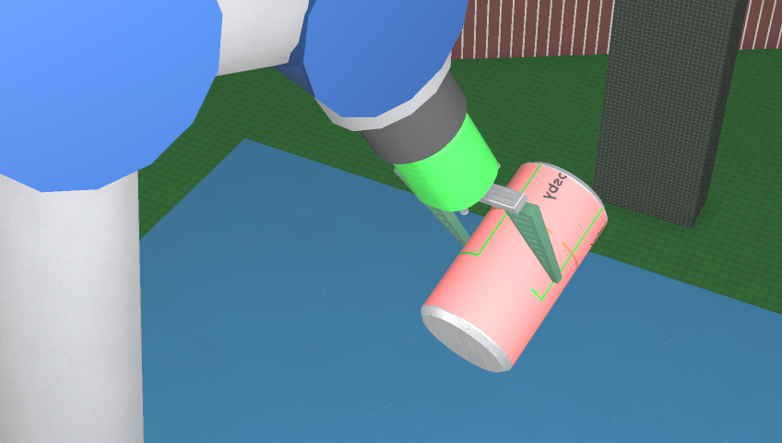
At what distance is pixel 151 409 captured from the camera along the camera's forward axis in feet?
3.69

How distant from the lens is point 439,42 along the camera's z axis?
56.0cm

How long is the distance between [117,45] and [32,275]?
0.11 m

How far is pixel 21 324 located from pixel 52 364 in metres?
0.02

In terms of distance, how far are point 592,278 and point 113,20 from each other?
924 mm

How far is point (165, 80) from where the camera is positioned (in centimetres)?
41.3

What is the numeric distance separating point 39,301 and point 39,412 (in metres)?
0.06

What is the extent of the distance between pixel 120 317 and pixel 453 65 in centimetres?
253.5

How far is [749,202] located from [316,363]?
162.9cm

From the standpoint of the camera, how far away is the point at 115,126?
409mm

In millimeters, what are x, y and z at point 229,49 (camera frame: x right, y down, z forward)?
(-65, -69, 471)

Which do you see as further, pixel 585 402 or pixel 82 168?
pixel 585 402

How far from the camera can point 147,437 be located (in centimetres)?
110.0

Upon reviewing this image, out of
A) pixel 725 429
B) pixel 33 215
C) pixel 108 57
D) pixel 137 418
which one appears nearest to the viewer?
pixel 108 57

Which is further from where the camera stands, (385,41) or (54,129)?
(385,41)

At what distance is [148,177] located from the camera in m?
2.65

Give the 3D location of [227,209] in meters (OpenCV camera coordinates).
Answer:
(-0.189, -0.013, 1.346)

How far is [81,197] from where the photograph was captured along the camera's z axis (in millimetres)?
436

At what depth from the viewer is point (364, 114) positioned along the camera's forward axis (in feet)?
1.81

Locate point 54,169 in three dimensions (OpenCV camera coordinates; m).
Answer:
(-0.116, -0.018, 0.402)

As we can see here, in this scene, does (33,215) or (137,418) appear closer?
(33,215)

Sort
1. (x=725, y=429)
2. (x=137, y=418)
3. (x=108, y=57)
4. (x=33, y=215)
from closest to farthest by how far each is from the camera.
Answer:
(x=108, y=57) → (x=33, y=215) → (x=137, y=418) → (x=725, y=429)

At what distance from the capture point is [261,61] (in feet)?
1.65
